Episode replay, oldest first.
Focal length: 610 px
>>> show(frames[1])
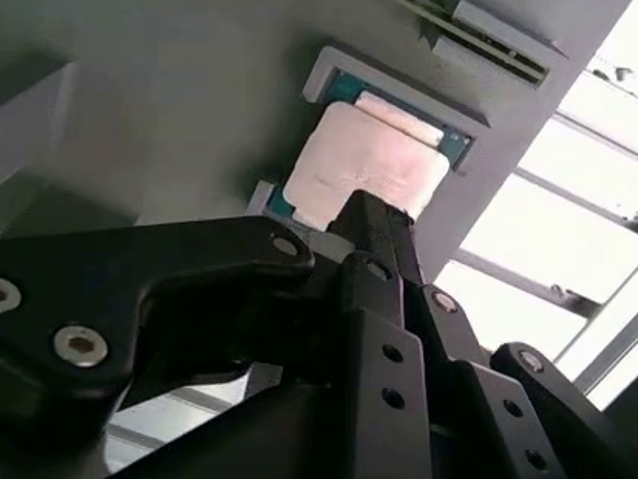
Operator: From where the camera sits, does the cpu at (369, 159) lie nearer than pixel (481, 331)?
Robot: yes
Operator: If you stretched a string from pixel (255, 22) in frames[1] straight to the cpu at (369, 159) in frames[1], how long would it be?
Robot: 0.05 meters
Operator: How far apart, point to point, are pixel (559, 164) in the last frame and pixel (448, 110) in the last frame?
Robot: 0.05 meters
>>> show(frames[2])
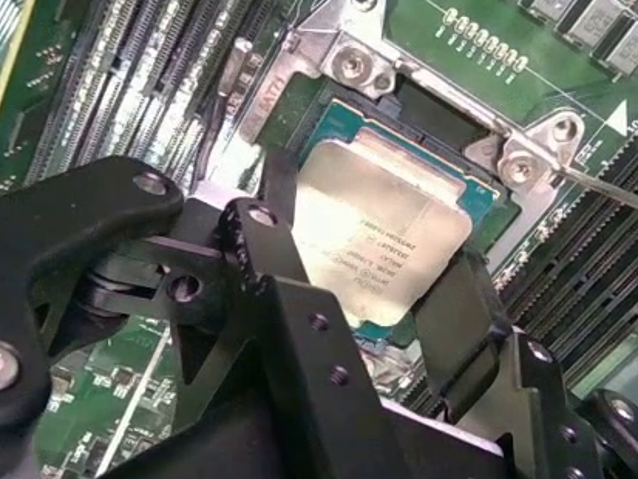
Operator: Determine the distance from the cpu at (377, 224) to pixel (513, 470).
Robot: 0.07 meters
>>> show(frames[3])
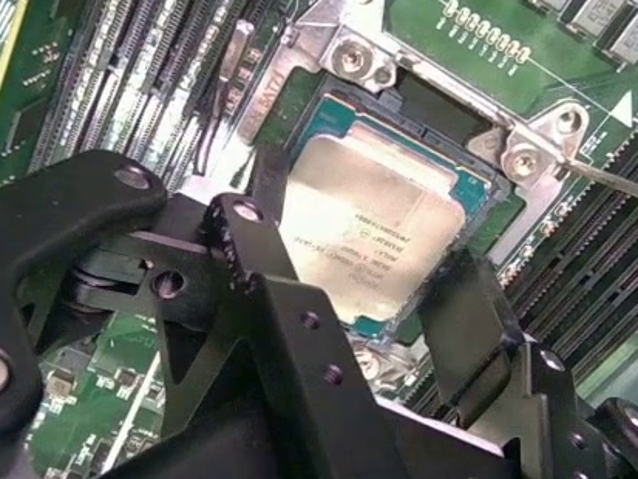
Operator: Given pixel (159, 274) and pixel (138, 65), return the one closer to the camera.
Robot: pixel (159, 274)
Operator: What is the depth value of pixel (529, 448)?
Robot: 0.09 meters
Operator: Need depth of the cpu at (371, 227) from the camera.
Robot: 0.15 meters
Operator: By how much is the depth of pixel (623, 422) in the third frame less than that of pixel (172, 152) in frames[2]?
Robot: 0.04 meters
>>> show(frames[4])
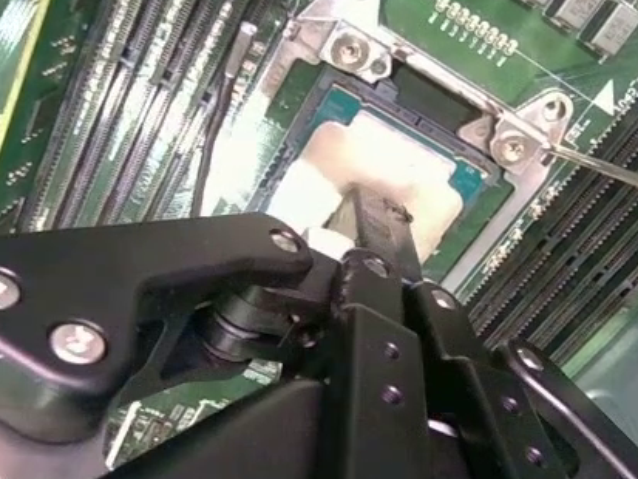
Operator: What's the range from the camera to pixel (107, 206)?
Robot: 0.16 meters
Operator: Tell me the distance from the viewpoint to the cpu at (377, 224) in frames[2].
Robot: 0.14 meters
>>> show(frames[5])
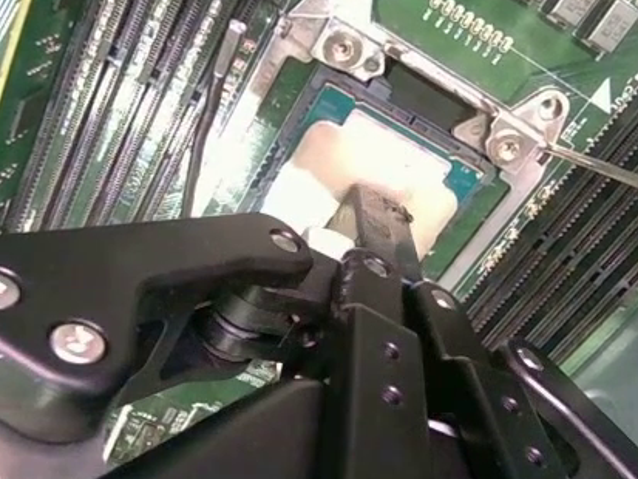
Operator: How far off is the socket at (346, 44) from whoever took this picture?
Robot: 0.14 meters
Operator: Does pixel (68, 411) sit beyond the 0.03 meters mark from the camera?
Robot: yes
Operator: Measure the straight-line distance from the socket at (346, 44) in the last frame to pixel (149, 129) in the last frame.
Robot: 0.05 meters
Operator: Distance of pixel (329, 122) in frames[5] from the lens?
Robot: 0.14 meters
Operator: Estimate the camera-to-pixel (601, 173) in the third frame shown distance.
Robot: 0.13 meters
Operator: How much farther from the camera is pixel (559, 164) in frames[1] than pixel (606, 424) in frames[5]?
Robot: 0.10 meters
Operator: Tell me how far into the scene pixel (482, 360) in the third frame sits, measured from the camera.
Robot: 0.12 meters
